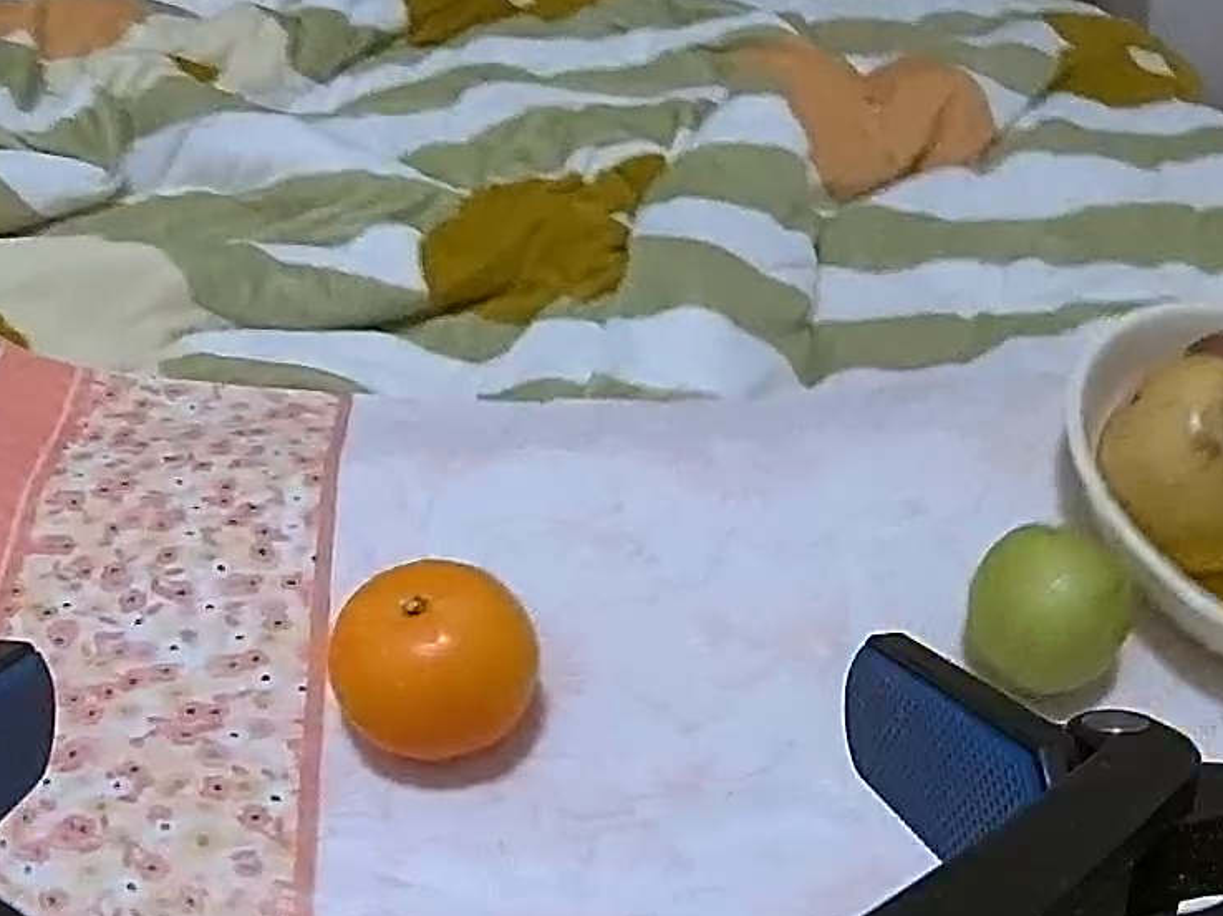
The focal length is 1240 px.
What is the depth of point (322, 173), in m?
0.93
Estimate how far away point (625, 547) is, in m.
0.41
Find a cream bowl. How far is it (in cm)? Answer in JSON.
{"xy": [1121, 504], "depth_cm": 36.7}
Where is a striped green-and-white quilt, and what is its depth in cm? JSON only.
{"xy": [284, 144], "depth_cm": 95.1}
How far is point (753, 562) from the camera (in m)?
0.40
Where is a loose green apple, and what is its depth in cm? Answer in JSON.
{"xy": [1049, 608], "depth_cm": 32.9}
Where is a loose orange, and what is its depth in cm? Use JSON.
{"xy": [433, 661], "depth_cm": 32.8}
